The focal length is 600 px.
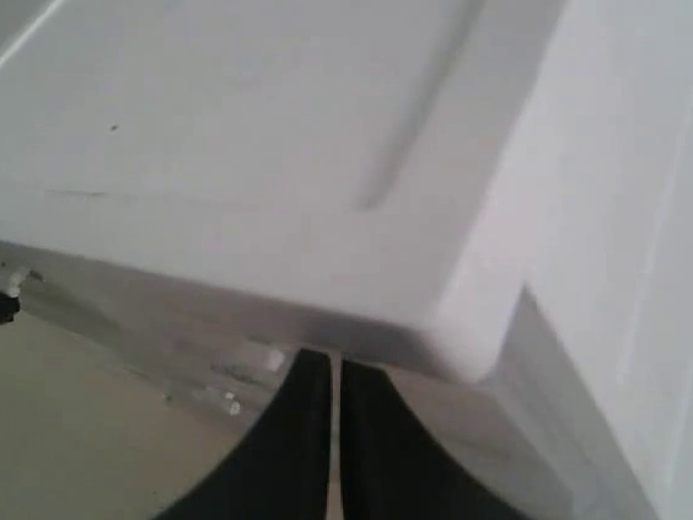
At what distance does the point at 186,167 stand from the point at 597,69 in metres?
0.10

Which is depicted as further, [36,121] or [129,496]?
[129,496]

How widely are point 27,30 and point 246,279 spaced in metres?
0.33

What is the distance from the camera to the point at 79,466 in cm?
47.3

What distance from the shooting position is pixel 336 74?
0.14m

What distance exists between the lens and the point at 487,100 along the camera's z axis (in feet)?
0.34

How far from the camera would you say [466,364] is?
0.09 metres

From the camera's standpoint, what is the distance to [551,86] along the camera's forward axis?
4.25 inches

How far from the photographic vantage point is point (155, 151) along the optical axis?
0.17 metres

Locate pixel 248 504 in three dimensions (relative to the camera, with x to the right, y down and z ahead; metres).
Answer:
(-0.011, 0.027, 0.068)

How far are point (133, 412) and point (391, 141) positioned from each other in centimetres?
43.0

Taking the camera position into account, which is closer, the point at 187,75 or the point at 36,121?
the point at 187,75

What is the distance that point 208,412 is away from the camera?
17.25 inches

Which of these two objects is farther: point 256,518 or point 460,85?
point 460,85

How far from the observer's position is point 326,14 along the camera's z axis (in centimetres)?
16.3

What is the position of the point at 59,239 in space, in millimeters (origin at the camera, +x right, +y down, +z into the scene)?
(-78, -6, 164)

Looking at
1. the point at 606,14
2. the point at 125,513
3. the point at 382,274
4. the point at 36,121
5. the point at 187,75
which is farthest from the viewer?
the point at 125,513

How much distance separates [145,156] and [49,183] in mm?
45

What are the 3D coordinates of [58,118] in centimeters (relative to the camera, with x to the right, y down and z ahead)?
(-11.1, -5.5, 23.1)

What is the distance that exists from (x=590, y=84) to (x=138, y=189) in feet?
0.37

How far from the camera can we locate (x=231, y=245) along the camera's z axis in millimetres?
119

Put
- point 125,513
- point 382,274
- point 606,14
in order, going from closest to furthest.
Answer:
point 382,274
point 606,14
point 125,513

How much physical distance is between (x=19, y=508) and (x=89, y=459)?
0.07 m
